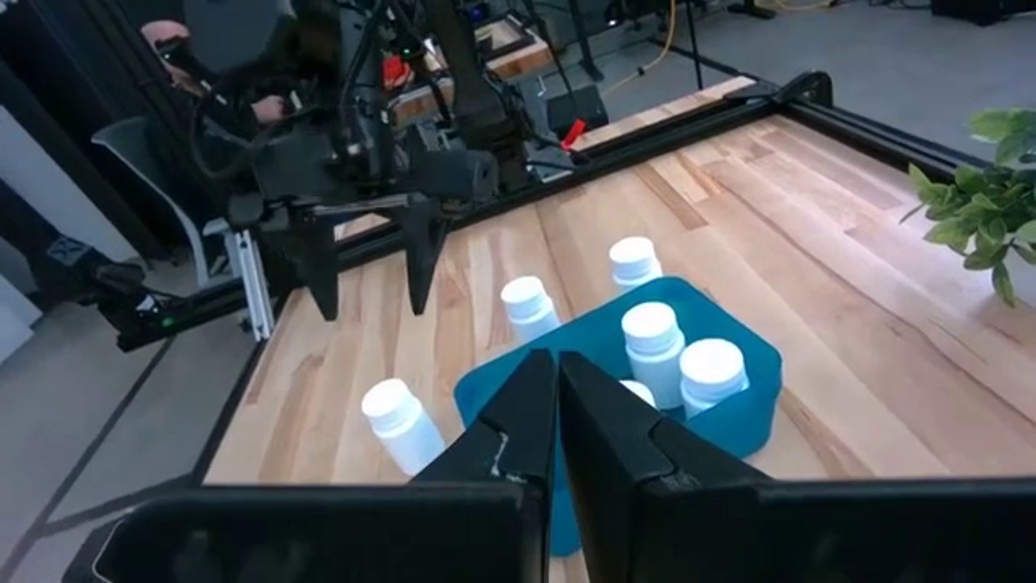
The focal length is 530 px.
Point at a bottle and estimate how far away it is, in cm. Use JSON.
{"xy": [405, 428], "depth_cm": 38.2}
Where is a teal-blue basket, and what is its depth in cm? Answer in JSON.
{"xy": [735, 423], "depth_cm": 30.4}
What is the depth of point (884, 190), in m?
0.50
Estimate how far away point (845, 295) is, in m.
0.41
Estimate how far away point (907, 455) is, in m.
0.30
